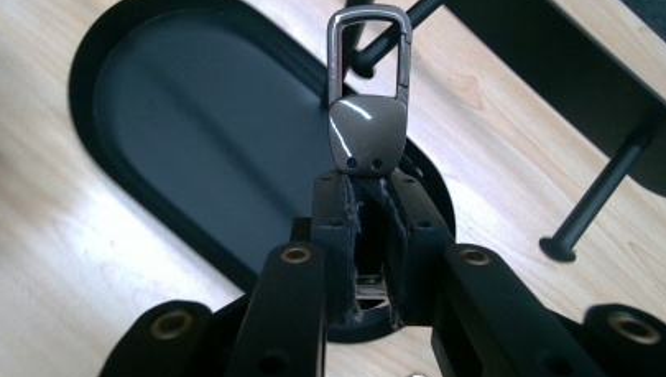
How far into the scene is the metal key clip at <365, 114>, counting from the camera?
97 millimetres

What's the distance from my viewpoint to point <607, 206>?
306 millimetres

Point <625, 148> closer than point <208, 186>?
Yes

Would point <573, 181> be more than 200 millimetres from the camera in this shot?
Yes

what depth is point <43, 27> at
262 millimetres

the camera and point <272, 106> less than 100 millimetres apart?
No

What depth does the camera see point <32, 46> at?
260 millimetres

